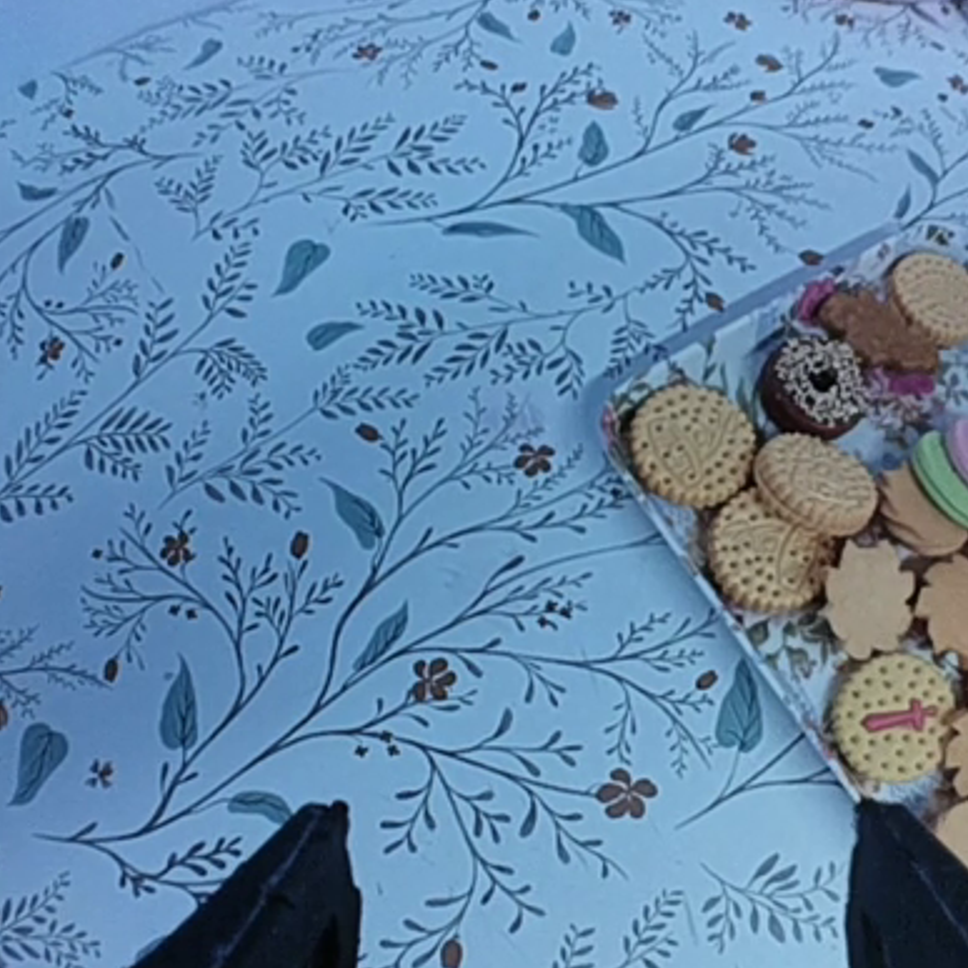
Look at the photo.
Q: Which side of the frame should the golden cookie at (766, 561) be slid toward to align with the gripper?
A: left
Q: Does pushing the gripper 10 centimeters ahead make its fingertips undershoot the golden cookie?
A: yes
